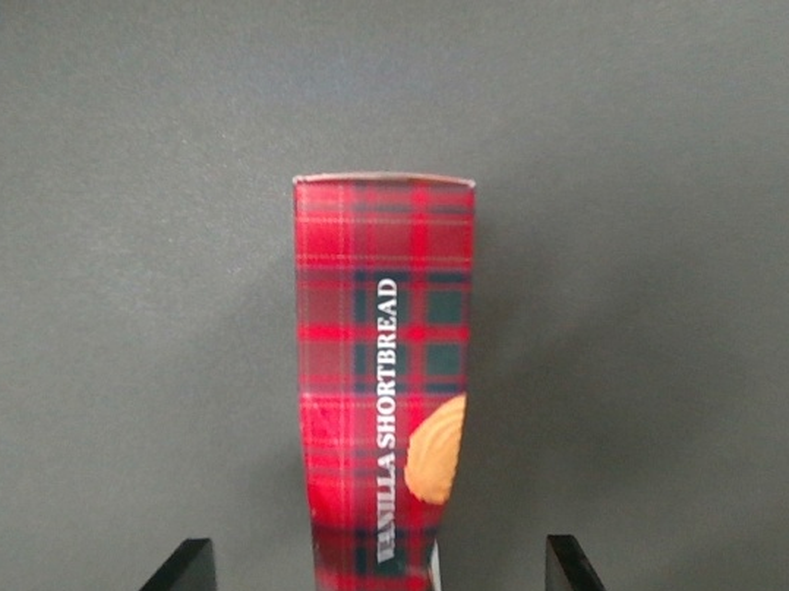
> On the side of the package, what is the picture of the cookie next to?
The cookie picture is to the right of the white lettering.
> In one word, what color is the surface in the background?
Gray
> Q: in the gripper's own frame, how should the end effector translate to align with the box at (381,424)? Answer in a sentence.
You'd go 0.3 centimeters to the right and 3.9 centimeters up.
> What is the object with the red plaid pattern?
A box of vanilla shortbread
